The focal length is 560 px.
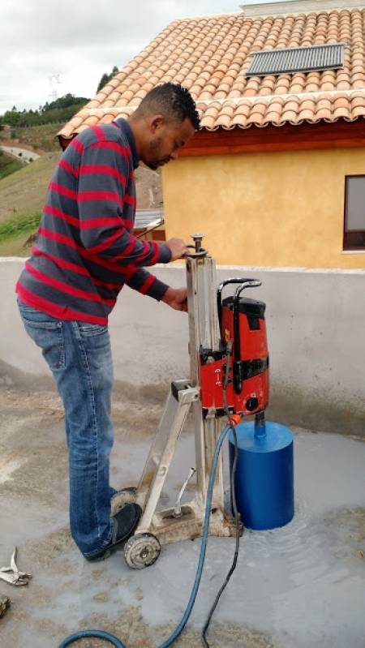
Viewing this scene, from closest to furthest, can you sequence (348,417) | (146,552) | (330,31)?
1. (146,552)
2. (348,417)
3. (330,31)

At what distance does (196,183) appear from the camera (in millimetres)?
9180

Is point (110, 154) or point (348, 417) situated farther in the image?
point (348, 417)

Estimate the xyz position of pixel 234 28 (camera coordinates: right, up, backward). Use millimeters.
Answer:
(1157, 6532, -12453)

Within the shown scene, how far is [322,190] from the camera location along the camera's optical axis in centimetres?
885

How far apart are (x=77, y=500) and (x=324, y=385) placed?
1.84 meters

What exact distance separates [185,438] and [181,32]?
11549 mm

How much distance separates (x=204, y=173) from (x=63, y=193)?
23.9ft

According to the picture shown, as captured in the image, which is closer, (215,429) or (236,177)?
(215,429)

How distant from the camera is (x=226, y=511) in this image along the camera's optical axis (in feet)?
9.03

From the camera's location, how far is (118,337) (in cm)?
408

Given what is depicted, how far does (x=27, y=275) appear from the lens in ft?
7.54

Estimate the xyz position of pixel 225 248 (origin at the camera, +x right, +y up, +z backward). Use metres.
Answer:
(0.70, 1.24, -9.29)

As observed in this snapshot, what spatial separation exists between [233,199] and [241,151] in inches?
30.0

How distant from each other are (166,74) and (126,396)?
8301 mm

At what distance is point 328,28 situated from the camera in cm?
1156

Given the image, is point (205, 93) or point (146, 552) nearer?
point (146, 552)

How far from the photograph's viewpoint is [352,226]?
9.08 metres

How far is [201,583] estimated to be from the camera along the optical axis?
2.42 meters

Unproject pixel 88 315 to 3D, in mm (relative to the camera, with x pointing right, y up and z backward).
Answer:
(-383, 36, -2279)

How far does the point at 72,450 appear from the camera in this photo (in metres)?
2.42

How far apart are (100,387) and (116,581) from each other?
2.83ft

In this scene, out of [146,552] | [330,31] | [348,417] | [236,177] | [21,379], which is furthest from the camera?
[330,31]
